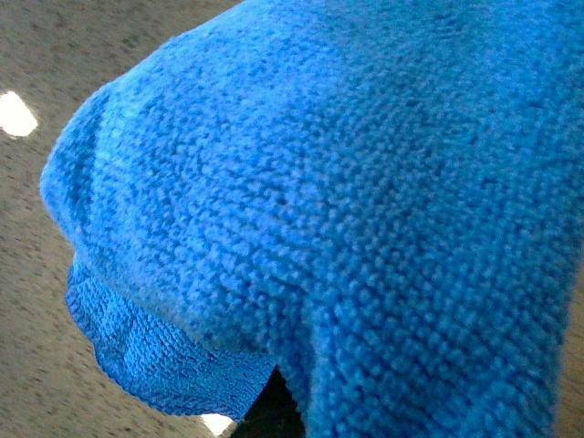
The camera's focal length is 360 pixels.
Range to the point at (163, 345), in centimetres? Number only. 10.0
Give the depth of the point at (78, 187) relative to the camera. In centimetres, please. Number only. 6.9
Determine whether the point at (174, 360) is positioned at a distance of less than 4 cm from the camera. Nope
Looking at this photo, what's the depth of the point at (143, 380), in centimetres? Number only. 10.4
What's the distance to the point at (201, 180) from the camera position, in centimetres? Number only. 6.1
